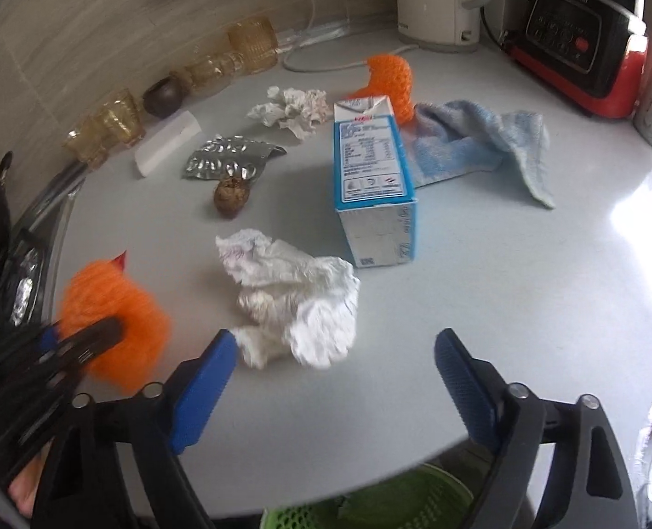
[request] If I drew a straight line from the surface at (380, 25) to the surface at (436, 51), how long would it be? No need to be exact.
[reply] It's about 16 centimeters.
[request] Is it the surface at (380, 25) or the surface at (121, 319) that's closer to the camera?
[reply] The surface at (121, 319) is in front.
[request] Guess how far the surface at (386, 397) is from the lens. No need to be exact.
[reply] About 15 centimeters.
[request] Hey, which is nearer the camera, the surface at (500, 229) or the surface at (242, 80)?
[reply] Looks like the surface at (500, 229).
